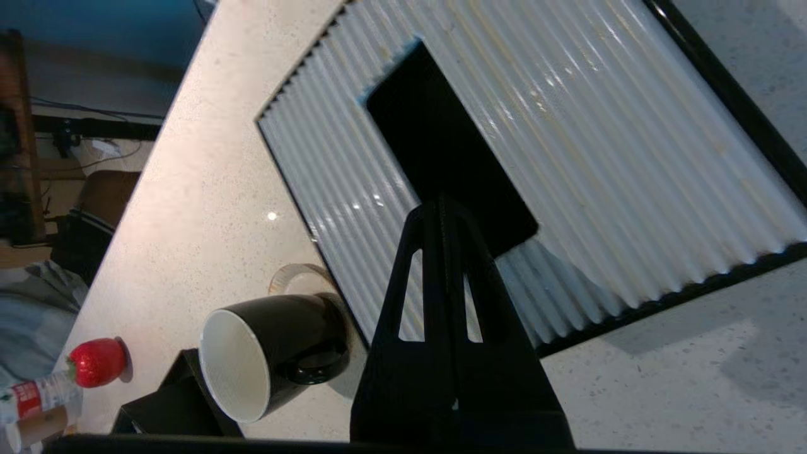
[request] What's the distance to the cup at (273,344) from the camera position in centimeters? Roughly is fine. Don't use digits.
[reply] thirty centimetres
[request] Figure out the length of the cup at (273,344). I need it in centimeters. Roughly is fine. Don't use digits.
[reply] twelve centimetres
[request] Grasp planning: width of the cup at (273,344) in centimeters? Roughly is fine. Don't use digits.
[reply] eight centimetres
